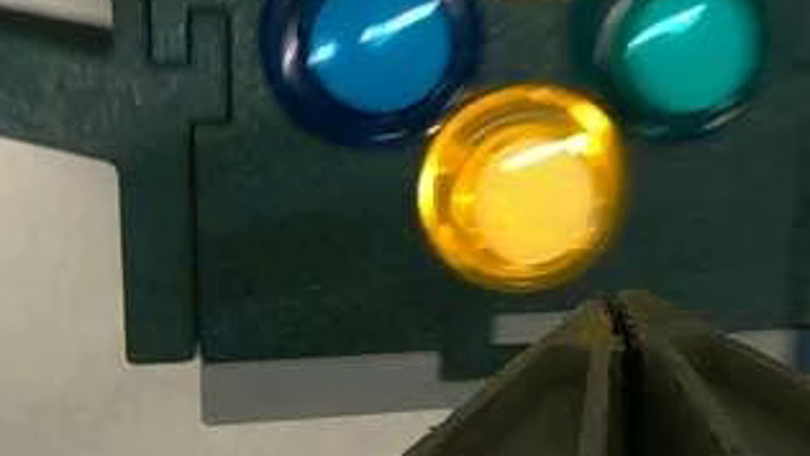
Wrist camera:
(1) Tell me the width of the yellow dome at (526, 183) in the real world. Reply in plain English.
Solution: The yellow dome at (526, 183): about 0.03 metres.
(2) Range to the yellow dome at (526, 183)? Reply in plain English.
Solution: Somewhere near 0.17 metres.
